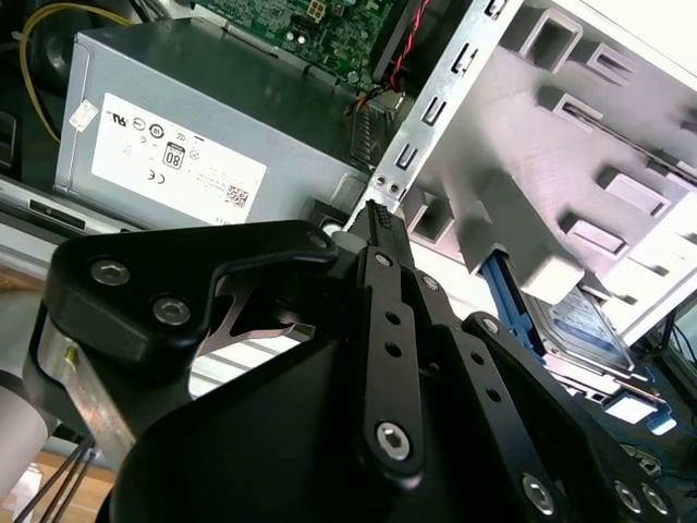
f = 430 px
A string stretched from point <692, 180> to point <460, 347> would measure 13.6 inches.
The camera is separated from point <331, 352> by 3.5 inches.
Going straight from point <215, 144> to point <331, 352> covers 5.7 inches.
